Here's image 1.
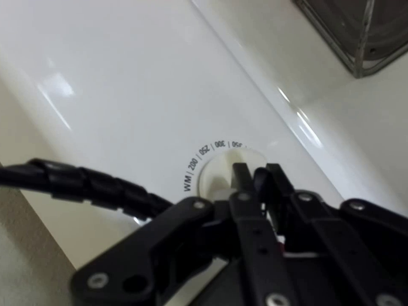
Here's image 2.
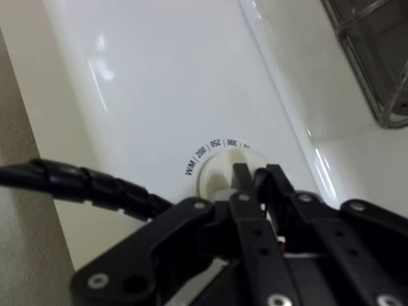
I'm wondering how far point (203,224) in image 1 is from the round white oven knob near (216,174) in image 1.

75 mm

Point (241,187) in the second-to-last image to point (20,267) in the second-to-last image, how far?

260 mm

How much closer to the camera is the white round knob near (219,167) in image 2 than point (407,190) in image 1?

148 mm

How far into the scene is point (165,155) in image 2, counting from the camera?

180 mm

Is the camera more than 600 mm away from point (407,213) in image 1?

nope

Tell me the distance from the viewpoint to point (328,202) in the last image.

350 mm

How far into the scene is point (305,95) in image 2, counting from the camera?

365 mm

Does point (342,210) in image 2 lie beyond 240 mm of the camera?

nope

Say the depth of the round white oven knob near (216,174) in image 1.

188 mm

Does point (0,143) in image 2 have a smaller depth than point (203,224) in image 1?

nope

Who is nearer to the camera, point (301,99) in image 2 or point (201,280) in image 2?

point (201,280) in image 2

